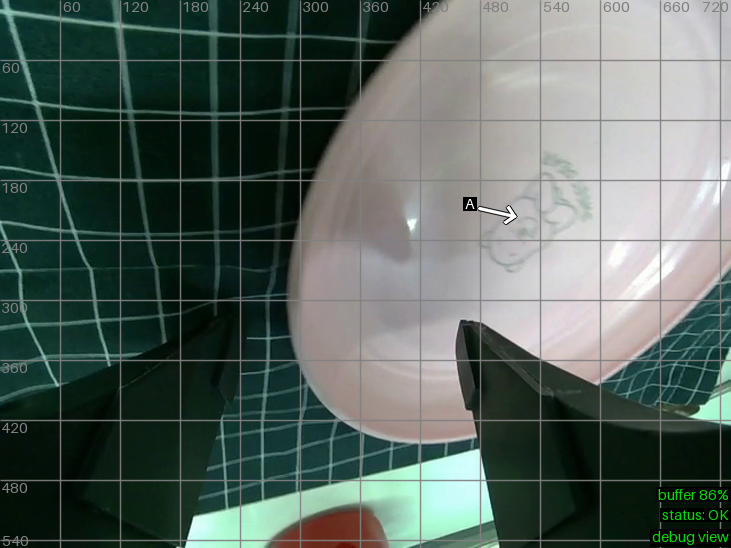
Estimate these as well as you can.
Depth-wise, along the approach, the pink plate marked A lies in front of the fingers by 4.2 cm.
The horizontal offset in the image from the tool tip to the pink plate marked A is 6.1 cm right.
